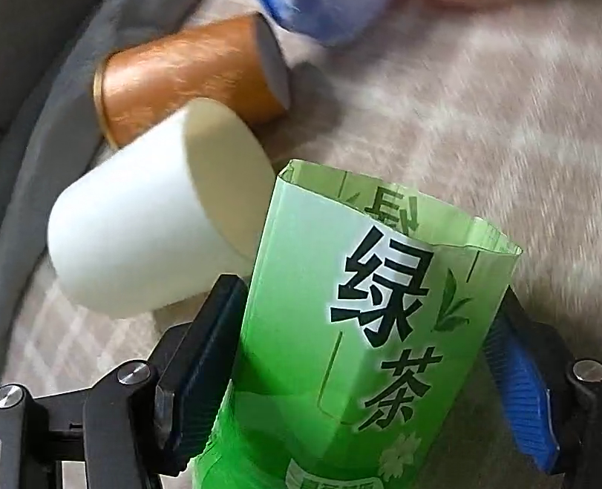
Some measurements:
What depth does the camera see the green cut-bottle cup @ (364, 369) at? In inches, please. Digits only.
3
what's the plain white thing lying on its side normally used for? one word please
drinking
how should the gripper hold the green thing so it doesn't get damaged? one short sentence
squeeze it gently, since its thin walls could crumple.
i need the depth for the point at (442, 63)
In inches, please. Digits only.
7
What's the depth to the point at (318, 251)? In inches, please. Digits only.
3
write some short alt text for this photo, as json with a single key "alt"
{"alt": "a green open-topped container with chinese writing between two black gripper jaws, with a white cup and a brown cup lying on a checked cloth behind it"}
